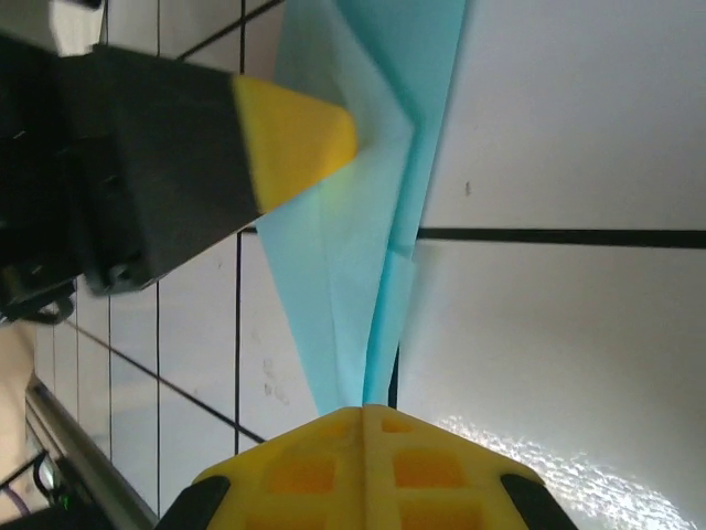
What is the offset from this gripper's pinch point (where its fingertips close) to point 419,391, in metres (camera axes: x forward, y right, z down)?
(0.049, 0.020, 0.005)

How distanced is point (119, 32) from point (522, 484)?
1.270 ft

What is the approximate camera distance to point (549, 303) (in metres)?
0.112

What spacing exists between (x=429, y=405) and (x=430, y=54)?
0.110 m

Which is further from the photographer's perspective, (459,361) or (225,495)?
(459,361)

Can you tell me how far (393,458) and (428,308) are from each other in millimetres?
74

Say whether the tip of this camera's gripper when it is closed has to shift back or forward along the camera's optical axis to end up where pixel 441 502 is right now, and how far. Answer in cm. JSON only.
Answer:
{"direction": "back", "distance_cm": 3.6}

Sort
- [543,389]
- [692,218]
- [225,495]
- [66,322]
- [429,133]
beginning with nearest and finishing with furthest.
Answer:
[225,495] → [692,218] → [543,389] → [429,133] → [66,322]

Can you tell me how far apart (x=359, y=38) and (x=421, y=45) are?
2.9cm

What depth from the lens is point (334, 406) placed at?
17.2 centimetres

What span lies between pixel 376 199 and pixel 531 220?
5.4 cm

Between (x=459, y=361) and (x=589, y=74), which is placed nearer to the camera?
(x=589, y=74)

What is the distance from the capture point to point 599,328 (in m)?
0.104

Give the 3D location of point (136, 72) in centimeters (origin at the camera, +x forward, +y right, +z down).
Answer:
(10.1, -5.1, -4.6)

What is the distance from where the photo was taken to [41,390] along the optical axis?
0.569m

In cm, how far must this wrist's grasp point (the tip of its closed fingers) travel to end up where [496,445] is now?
5.2

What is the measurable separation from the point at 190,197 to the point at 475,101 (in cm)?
8.4

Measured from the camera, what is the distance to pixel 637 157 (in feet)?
0.321

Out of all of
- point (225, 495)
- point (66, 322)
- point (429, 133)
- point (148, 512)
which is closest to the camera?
point (225, 495)

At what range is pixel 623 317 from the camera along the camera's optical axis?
0.330ft

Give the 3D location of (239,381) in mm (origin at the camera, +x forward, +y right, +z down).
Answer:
(218, -57, 56)

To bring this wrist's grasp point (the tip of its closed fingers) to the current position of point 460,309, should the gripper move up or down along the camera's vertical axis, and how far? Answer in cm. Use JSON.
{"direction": "up", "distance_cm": 2.2}

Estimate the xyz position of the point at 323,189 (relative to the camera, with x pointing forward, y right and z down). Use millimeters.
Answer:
(170, -11, -31)

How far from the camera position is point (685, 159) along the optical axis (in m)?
0.092

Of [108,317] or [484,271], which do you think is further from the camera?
[108,317]

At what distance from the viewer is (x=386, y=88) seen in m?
0.147

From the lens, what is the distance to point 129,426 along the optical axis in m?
0.333
